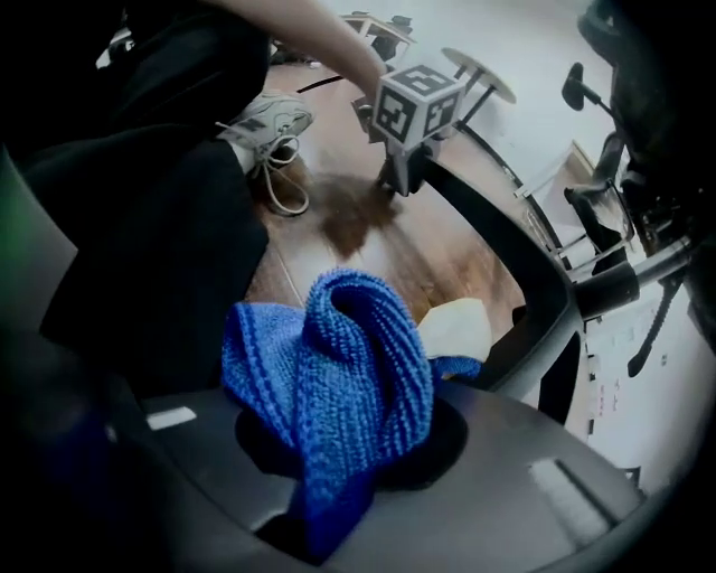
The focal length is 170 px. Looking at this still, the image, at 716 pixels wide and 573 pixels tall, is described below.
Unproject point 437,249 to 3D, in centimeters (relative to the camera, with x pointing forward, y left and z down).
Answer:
(29.9, -15.5, -6.0)

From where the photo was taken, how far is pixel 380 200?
0.294m

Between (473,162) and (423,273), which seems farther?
(473,162)

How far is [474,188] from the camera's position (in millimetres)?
183

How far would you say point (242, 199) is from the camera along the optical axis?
0.148 m

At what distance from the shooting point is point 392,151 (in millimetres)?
201

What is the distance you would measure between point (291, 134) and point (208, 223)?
218 millimetres

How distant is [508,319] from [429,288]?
26.7 centimetres

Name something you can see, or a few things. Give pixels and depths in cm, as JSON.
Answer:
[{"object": "bunched blue cloth", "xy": [336, 368], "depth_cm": 6.9}]

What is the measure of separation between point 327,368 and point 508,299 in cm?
48.9

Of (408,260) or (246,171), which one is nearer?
(246,171)

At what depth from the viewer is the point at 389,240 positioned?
0.263 m

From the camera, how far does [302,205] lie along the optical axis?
0.761 feet

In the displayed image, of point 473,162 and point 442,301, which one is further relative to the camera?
point 473,162

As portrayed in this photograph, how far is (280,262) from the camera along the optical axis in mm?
191

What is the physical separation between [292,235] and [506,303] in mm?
483

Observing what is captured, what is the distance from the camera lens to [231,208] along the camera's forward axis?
0.136 metres

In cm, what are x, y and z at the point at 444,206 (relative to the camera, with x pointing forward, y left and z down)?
(37.5, -22.2, -18.7)
